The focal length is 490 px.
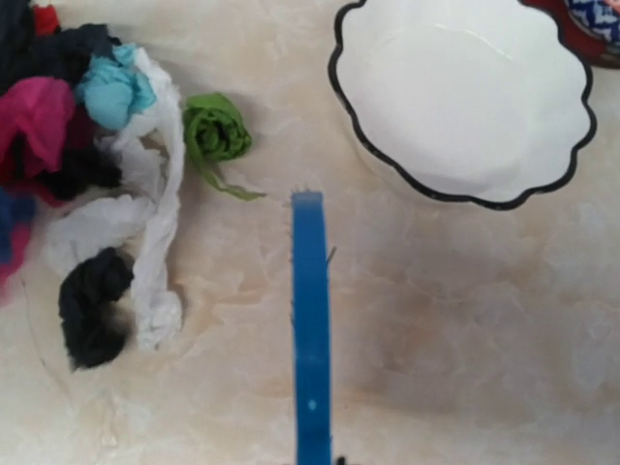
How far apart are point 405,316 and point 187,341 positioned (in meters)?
0.11

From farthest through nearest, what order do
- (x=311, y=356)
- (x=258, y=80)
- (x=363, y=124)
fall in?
1. (x=258, y=80)
2. (x=363, y=124)
3. (x=311, y=356)

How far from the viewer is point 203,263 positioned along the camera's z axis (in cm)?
24.4

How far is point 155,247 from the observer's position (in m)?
0.22

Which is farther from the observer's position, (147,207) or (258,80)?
(258,80)

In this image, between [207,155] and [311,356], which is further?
[207,155]

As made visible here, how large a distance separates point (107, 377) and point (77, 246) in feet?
0.22

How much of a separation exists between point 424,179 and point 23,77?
21.1cm

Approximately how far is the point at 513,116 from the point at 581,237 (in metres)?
0.08

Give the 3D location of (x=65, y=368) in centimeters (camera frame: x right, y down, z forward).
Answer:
(-11.9, 6.8, 22.7)

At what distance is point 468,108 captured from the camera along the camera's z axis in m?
0.27

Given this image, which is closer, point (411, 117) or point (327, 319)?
point (327, 319)

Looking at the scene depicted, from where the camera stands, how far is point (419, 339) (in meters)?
0.24

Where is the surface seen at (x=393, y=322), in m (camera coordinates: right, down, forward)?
(0.044, 0.045, 0.242)

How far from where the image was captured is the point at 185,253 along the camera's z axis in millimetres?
245

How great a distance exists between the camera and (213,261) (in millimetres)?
245

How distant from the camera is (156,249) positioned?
224 millimetres

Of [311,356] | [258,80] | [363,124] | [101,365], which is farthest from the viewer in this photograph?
[258,80]

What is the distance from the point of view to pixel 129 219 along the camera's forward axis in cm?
23.3

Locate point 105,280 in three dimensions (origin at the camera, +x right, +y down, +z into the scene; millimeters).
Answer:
(-96, 23, 226)

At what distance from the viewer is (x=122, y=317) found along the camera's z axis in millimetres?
234

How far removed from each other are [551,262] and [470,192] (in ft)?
0.20
